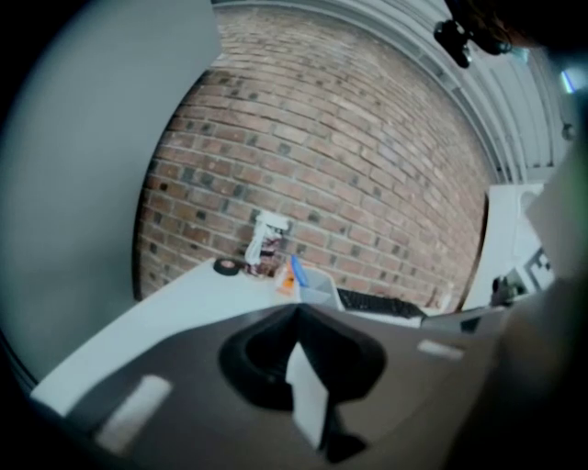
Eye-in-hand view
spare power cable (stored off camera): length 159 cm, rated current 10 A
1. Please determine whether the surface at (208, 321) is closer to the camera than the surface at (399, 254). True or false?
true
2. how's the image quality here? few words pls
Soft and a bit blurry
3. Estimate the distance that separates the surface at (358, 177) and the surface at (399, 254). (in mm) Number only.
361
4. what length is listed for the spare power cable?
The spare power cable is listed as 159 cm long.
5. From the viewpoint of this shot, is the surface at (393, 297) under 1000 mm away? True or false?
true
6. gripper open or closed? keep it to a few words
Looks closed, tips together
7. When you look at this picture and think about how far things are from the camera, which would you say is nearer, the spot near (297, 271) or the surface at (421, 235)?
spot near (297, 271)
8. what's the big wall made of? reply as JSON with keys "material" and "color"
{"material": "brick", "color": "reddish brown"}
